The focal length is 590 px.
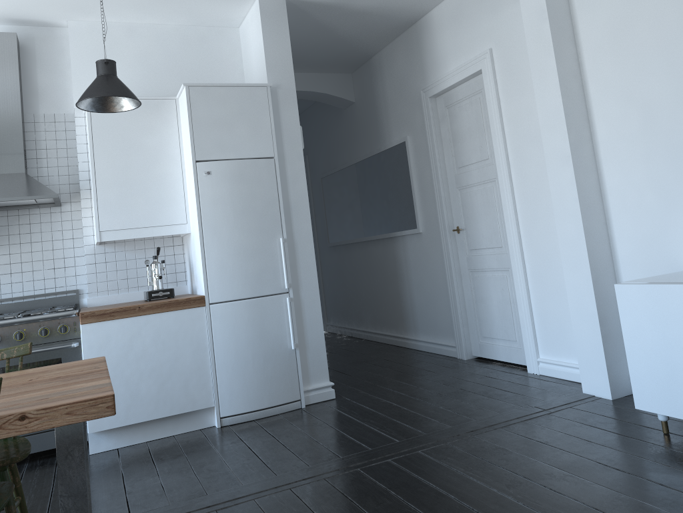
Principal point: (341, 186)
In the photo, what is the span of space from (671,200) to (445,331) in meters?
2.66

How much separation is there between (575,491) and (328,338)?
526 centimetres

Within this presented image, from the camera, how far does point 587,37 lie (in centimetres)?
371

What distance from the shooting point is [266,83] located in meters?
4.53

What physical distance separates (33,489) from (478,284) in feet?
11.4

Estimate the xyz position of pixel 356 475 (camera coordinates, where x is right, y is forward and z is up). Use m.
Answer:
(0.07, 2.80, -1.38)

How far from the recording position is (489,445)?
2.97 metres

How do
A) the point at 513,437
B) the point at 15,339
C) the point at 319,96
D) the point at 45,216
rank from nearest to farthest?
the point at 513,437 → the point at 15,339 → the point at 45,216 → the point at 319,96

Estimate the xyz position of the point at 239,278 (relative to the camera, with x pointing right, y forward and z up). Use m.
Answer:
(-0.71, 4.10, -0.64)

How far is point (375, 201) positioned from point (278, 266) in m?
2.43

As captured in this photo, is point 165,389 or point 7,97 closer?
point 165,389

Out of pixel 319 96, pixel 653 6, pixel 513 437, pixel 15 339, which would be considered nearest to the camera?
pixel 513 437

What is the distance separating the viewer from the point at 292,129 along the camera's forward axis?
453 centimetres

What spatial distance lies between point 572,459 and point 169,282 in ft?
10.2

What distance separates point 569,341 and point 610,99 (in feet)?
5.41

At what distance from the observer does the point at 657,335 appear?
2760 millimetres

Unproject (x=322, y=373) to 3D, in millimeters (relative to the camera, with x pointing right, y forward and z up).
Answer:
(-140, 4330, -1379)

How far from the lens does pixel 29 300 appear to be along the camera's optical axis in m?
4.31

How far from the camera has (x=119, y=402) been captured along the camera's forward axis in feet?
12.2

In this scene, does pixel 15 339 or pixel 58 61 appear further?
pixel 58 61

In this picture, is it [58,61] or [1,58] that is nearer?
[1,58]

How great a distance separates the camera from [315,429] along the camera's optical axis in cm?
363

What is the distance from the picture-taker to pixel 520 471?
2.61 m
